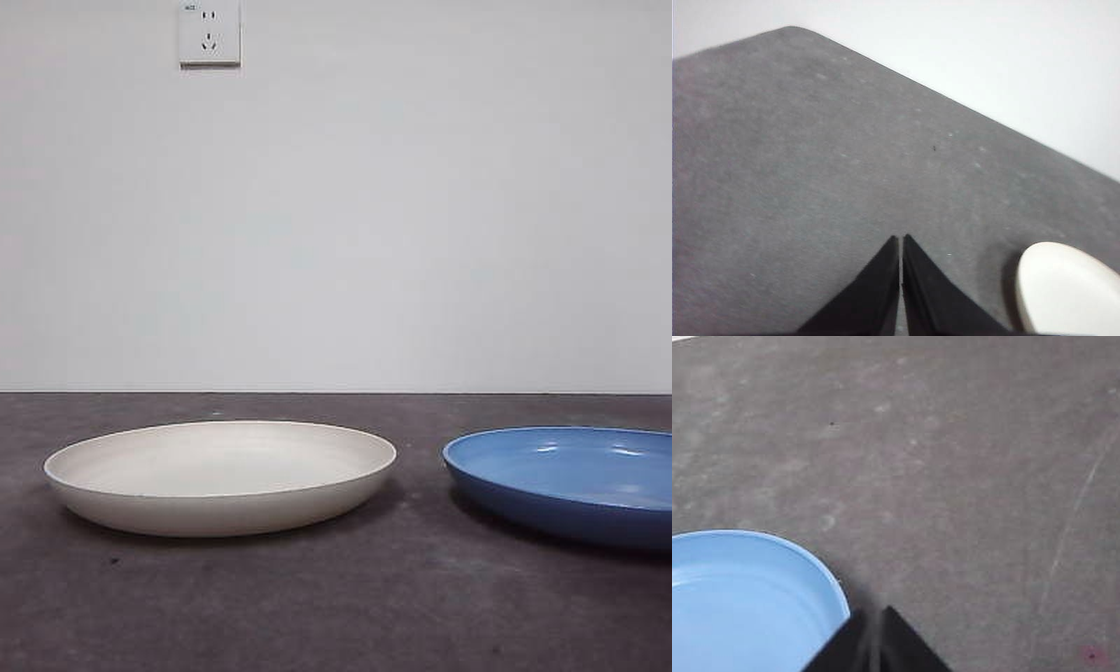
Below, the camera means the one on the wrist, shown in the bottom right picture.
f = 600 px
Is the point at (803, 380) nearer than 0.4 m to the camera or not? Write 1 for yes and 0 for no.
0

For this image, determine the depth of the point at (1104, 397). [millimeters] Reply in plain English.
The z-distance from the camera to the point at (1104, 397) is 407 mm.

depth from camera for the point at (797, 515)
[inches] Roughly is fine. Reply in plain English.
Seen from the camera, the point at (797, 515) lies at a depth of 14 in.

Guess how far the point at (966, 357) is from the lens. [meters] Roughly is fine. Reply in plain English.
From the lens, the point at (966, 357) is about 0.50 m away.

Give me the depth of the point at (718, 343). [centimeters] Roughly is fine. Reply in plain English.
Relative to the camera, the point at (718, 343) sits at a depth of 67 cm.

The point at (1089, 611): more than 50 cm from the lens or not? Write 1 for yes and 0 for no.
0

